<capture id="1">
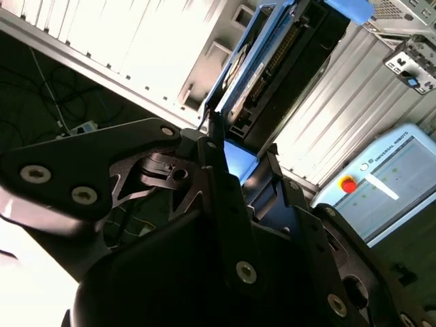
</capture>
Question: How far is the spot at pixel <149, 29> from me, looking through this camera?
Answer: 47.4 cm

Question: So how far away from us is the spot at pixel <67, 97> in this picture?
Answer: 132.6 cm

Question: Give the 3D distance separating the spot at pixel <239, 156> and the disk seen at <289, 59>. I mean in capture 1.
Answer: 5.4 cm

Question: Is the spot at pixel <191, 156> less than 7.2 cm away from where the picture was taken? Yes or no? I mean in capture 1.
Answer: No

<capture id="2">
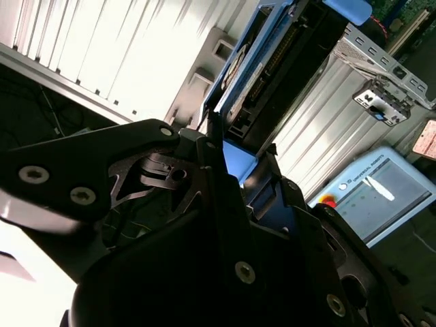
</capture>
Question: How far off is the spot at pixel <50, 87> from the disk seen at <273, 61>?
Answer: 53.4 cm

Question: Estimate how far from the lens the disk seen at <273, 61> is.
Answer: 12.9 cm

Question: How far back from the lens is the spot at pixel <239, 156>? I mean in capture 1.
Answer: 14.2 cm

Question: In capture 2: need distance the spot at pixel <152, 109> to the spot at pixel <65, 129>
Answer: 109.1 cm

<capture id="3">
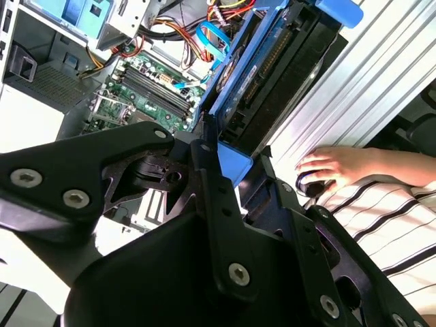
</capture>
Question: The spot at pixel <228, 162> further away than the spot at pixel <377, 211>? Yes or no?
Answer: No

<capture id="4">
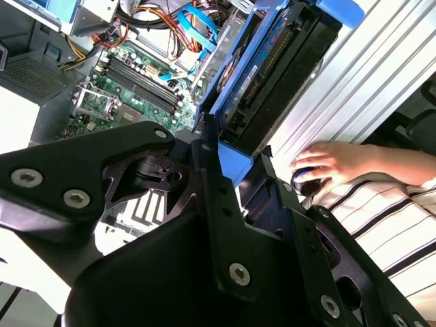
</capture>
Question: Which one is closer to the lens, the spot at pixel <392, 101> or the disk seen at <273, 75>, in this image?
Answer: The disk seen at <273, 75>

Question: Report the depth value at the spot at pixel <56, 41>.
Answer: 44.4 cm

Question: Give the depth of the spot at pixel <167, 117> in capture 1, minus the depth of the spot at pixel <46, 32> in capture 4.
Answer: 11.3 cm

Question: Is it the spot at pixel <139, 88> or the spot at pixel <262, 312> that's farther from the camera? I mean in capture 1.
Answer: The spot at pixel <139, 88>

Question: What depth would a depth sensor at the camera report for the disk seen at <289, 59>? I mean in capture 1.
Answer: 12.8 cm

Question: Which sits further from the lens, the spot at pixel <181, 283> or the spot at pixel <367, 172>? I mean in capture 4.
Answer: The spot at pixel <367, 172>

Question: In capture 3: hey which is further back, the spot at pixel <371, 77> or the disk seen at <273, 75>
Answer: The spot at pixel <371, 77>

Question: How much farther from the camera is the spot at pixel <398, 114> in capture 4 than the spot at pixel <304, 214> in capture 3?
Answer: 75.5 cm

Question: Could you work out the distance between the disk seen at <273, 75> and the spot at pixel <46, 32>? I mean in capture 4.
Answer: 46.7 cm

